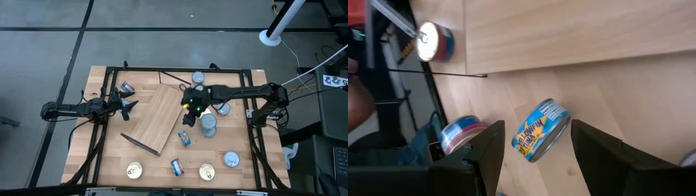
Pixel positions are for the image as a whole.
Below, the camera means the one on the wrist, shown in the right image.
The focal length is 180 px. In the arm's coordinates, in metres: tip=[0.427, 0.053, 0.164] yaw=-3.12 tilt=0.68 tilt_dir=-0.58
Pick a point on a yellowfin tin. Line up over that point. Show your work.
Yellowfin tin: pixel (539, 129)
Going straight down, the gripper lands at: (594, 111)
Error right in the picture ~ -0.042 m
Error up in the picture ~ -0.017 m
Picture right, in the arm's axes = (cos(yaw), sin(yaw)) = (cos(-3.12), sin(-3.12)) = (-1.000, -0.022)
Picture up, in the arm's axes = (-sin(yaw), cos(yaw)) = (0.022, -1.000)
Move = error right * picture right + error up * picture up = -0.042 * (-1.000, -0.022) + (-0.017) * (0.022, -1.000) = (0.042, 0.018) m
Goal = tip + move = (0.427, 0.053) + (0.042, 0.018) = (0.469, 0.071) m
Length of the move = sqrt(0.042**2 + 0.018**2) = 0.046 m
Lined up before the move (within 0.02 m)? 0.046 >= 0.02, so no
